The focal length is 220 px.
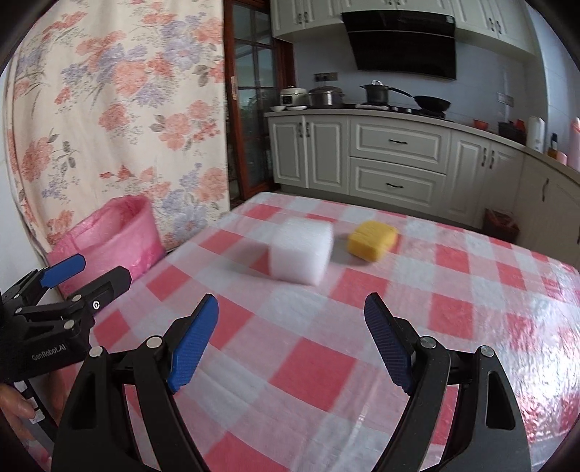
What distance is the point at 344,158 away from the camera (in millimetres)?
1612

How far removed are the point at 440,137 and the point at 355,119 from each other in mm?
623

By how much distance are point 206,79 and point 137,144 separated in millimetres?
307

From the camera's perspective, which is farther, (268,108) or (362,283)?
(268,108)

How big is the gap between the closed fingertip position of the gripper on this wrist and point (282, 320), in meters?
0.10

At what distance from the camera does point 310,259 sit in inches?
9.28

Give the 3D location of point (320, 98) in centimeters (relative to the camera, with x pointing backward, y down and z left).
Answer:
(-157.0, -115.9, -23.7)

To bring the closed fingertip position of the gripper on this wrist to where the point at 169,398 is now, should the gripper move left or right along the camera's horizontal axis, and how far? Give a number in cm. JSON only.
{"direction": "left", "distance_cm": 3.7}

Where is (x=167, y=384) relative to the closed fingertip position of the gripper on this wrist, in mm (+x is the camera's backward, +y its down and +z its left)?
(75, 11, 42)

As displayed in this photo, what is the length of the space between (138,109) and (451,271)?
2.426 feet

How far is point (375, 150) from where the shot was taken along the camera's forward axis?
143.8 cm

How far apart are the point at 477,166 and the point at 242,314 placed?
1.61m

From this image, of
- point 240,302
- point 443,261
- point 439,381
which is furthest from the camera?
point 443,261

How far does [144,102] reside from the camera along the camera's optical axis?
414 millimetres

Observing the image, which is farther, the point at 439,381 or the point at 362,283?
the point at 362,283

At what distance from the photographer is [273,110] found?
174.3cm

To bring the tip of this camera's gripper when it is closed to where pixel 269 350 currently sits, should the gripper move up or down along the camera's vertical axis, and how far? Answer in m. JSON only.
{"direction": "down", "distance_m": 0.065}

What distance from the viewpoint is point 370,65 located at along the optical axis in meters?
1.40

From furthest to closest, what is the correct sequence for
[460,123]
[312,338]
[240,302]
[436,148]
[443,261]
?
1. [460,123]
2. [436,148]
3. [443,261]
4. [240,302]
5. [312,338]

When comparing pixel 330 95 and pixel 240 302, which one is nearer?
pixel 240 302

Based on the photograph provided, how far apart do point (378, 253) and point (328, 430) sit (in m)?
0.20

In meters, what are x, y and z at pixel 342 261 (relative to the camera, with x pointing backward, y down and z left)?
(-0.286, 0.028, -0.066)

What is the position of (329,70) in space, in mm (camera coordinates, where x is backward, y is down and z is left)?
(-1717, -1669, -377)

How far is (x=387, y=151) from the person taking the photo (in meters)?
1.39

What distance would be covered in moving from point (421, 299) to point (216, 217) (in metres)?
0.68

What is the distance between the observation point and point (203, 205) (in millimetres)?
690

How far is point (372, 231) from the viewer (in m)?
0.28
